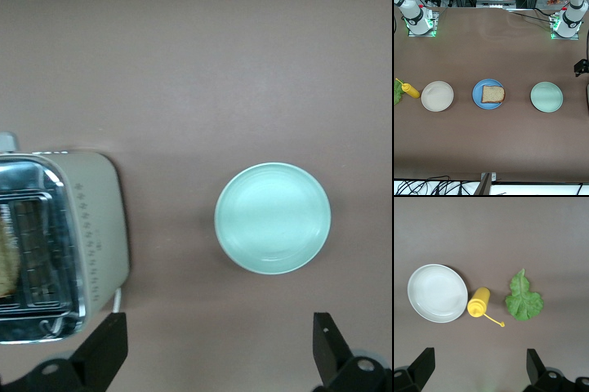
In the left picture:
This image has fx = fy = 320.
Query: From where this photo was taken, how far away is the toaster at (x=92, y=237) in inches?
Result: 17.2 in.
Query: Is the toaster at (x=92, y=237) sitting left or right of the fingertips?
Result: Left.
